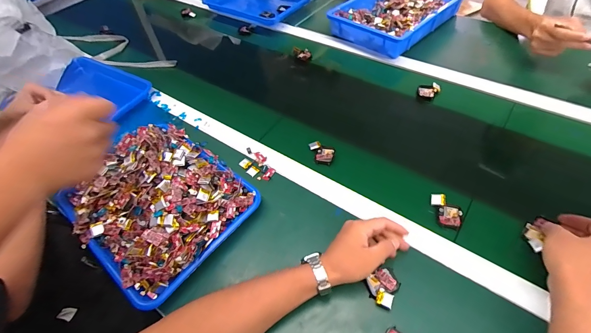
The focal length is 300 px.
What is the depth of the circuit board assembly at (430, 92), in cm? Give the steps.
Endpoints: (416, 90), (440, 90)
True size: about 5.6 cm
Size in pixels = 440 - 416 = 24 px
Distance from the camera = focal length * true size / size in pixels = 300 * 5.6 / 24 = 70.0 cm
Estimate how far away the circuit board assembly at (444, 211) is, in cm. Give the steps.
Endpoints: (430, 195), (461, 223)
True size: about 7.0 cm
Size in pixels = sqrt((461 - 430)^2 + (223 - 195)^2) = 42 px
Distance from the camera = focal length * true size / size in pixels = 300 * 7.0 / 42 = 50.0 cm
